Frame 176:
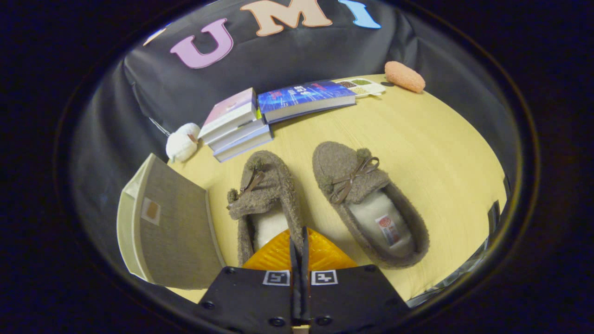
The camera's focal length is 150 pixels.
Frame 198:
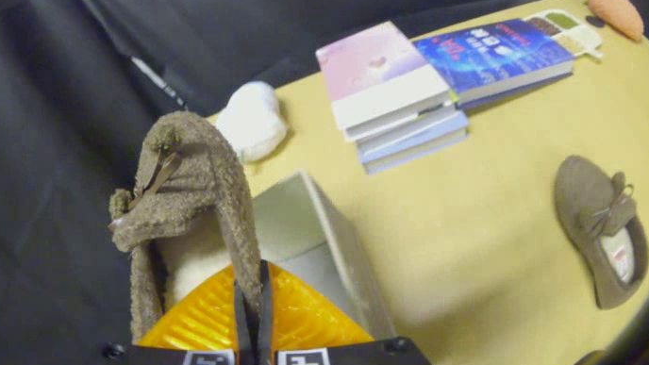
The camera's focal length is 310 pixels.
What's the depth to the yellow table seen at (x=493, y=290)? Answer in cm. 30.4 cm
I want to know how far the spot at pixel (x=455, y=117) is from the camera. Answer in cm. 41.0 cm
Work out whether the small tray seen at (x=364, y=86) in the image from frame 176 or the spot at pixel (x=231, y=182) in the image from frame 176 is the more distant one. The small tray seen at (x=364, y=86) in the image from frame 176
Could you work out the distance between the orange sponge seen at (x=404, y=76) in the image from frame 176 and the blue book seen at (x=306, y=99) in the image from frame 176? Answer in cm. 41.9 cm
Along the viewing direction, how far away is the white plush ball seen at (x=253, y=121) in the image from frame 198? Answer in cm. 49.5 cm
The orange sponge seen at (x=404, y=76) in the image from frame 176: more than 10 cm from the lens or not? Yep
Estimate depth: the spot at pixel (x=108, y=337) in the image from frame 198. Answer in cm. 43.6 cm
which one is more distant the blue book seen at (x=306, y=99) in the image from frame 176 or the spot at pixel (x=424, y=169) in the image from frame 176 The blue book seen at (x=306, y=99) in the image from frame 176
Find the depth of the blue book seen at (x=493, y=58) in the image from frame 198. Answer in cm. 40.7 cm
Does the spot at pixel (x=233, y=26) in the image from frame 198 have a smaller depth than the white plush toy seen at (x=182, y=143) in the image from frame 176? Nope
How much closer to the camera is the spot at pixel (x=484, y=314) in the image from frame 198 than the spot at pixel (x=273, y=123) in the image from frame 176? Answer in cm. 13.2 cm
